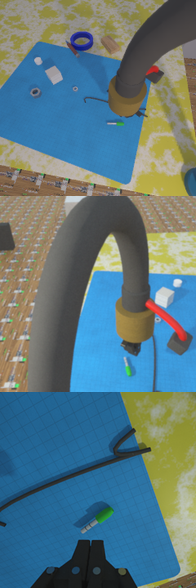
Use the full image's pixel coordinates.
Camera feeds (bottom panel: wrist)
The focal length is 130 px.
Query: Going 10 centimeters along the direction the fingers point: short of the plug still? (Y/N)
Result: N
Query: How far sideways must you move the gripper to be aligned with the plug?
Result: right: 0.4 centimeters
